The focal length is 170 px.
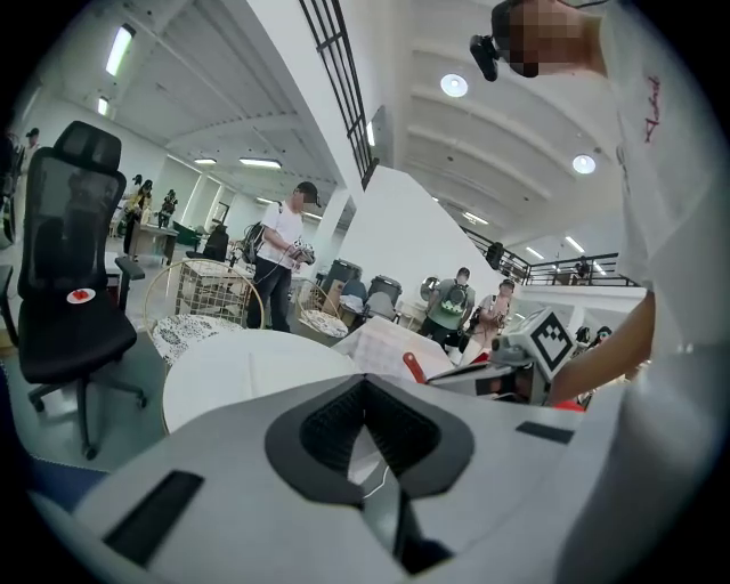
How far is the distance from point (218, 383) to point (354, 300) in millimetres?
2388

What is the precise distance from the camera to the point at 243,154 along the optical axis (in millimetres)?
2885

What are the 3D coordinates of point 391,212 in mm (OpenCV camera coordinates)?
(649, -1835, 3803)

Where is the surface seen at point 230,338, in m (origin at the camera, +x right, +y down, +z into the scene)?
(-0.380, 0.135, 0.412)

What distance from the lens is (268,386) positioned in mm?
244

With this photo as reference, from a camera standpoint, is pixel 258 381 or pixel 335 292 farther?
pixel 335 292

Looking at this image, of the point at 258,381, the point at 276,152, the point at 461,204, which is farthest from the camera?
the point at 461,204

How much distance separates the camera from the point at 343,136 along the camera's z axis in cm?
202.1

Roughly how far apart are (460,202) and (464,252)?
16.034 ft

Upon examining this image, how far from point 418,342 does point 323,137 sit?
8.294 feet

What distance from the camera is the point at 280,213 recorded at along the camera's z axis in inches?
52.54

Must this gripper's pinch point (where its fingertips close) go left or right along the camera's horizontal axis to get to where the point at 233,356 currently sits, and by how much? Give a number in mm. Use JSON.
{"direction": "left", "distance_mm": 336}

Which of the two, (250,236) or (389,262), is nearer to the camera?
(250,236)

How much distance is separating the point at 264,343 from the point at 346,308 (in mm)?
2042

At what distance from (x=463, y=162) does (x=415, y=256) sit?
4.515 m

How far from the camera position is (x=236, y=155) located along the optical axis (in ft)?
9.734

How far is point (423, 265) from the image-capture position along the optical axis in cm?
375.5

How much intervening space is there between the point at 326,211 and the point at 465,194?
6.451 m

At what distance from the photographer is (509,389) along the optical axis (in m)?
0.147

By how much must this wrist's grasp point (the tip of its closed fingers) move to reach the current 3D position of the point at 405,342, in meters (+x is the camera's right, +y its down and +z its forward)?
(0.265, 0.290, 0.983)

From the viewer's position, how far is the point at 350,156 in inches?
98.19

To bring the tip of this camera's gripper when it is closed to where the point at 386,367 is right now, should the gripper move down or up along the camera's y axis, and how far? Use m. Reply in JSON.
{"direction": "down", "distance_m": 0.383}

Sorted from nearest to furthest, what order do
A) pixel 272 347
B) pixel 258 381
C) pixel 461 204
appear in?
1. pixel 258 381
2. pixel 272 347
3. pixel 461 204

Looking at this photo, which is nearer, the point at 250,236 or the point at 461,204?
the point at 250,236

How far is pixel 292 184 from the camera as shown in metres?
4.165

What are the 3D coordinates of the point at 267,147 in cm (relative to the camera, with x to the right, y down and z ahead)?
(-190.0, -282.5, 253.9)

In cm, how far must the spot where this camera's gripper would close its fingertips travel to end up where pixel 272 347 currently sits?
48.6
